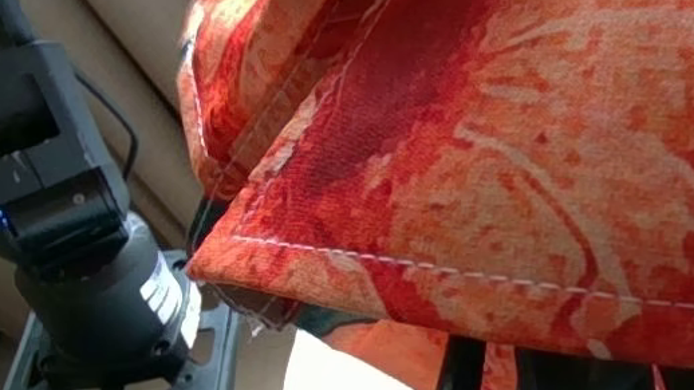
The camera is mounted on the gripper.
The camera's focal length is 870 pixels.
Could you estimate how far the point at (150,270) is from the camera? 57.7 cm
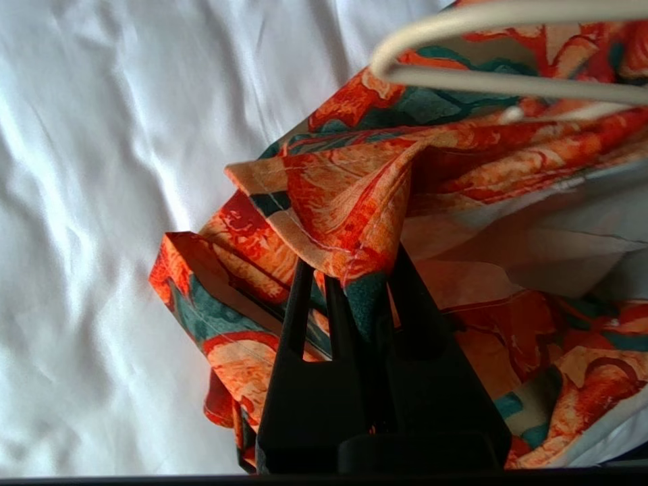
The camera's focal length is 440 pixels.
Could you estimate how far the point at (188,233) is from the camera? 21.7 cm
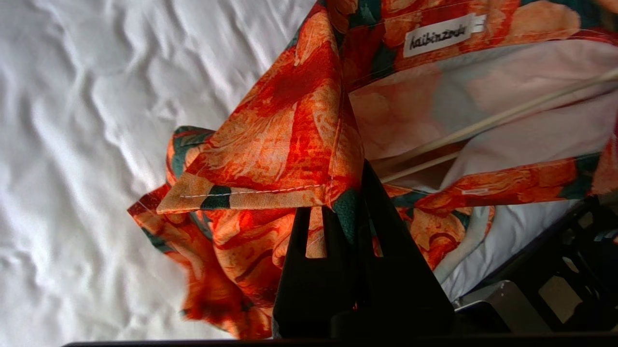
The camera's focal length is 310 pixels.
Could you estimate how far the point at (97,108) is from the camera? 33.9 cm
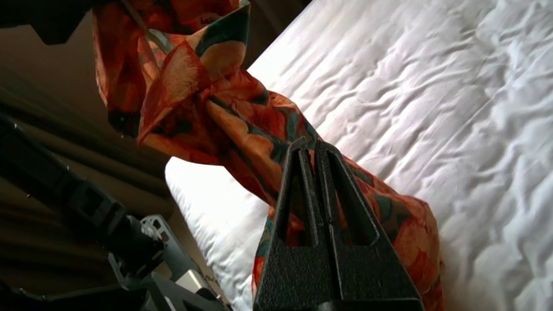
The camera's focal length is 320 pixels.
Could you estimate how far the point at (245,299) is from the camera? 60.9 cm
